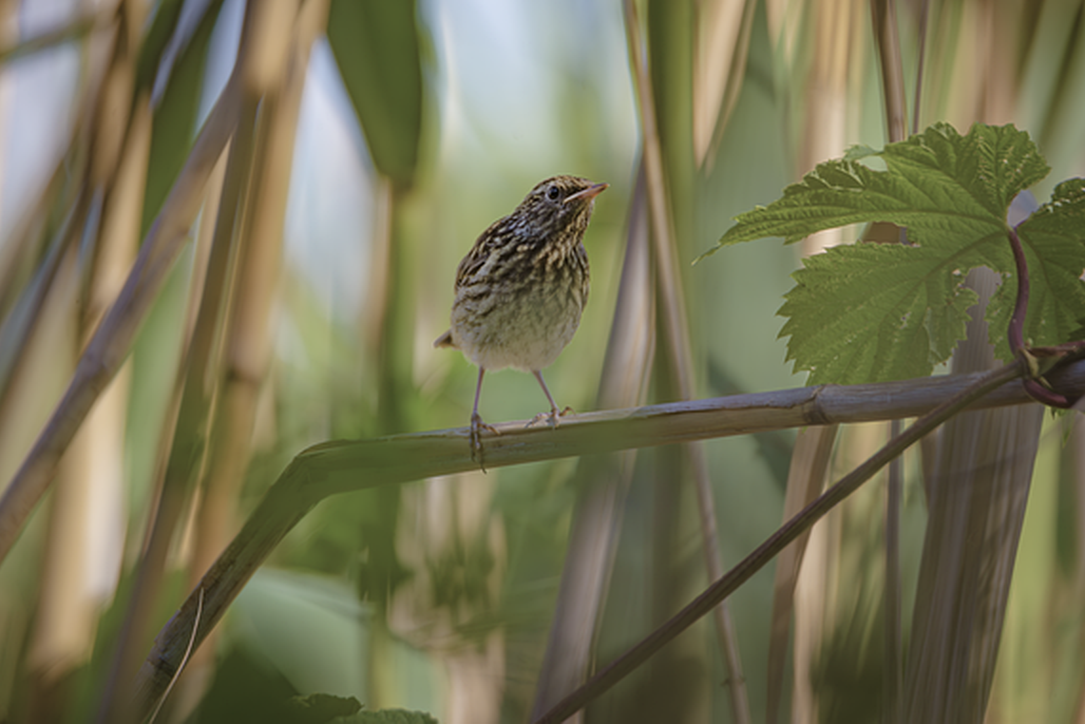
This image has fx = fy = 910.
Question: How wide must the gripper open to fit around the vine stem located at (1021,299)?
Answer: Maybe 0.3 cm.

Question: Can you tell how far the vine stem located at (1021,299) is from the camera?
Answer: 26.5 cm from the camera.

